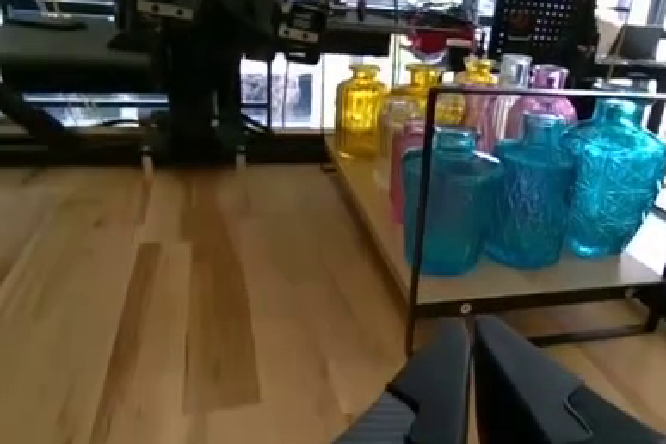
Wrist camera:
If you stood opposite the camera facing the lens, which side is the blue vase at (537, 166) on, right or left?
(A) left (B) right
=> (A) left
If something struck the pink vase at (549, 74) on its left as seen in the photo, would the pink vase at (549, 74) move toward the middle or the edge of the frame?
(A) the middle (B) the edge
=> (B) the edge
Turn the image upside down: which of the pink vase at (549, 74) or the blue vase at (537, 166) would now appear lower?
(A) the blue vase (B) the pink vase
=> (B) the pink vase
